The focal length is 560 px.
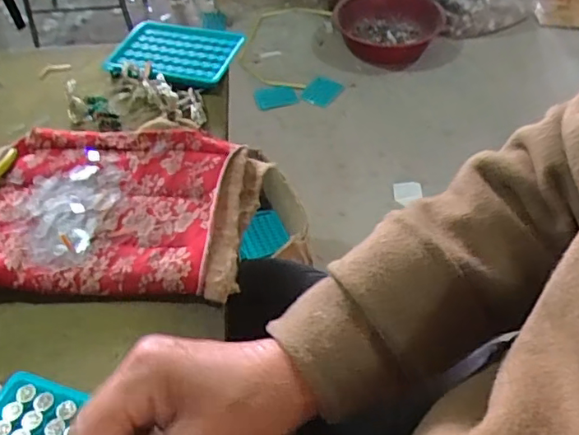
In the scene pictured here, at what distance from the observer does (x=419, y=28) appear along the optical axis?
181.9 cm

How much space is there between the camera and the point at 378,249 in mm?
298

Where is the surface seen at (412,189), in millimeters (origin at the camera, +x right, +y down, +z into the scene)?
(312, -70, 1420)

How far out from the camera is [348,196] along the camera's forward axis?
4.888 ft

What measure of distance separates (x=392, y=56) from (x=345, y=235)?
2.068 ft

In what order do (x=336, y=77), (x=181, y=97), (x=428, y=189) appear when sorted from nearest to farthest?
1. (x=181, y=97)
2. (x=428, y=189)
3. (x=336, y=77)

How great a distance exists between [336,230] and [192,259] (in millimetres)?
1005

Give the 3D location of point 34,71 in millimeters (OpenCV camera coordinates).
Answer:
(-277, -158, 607)

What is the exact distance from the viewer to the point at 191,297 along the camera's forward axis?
1.319ft

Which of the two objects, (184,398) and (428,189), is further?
(428,189)

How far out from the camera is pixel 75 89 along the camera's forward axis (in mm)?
560

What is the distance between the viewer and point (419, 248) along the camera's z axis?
0.949 feet

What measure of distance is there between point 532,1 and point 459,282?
1807 millimetres

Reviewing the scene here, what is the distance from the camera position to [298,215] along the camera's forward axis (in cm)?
102.0

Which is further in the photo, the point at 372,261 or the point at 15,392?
the point at 15,392

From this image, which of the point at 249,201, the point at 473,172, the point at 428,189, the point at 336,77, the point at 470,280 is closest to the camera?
the point at 470,280

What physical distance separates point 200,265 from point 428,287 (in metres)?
0.178

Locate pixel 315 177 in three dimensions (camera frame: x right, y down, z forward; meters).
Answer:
(0.070, -0.108, 1.517)

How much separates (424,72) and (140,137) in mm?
1377

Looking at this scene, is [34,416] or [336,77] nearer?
[34,416]

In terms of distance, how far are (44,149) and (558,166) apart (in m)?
0.408

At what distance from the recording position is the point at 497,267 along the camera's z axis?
0.292 meters

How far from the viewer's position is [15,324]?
39.2 centimetres
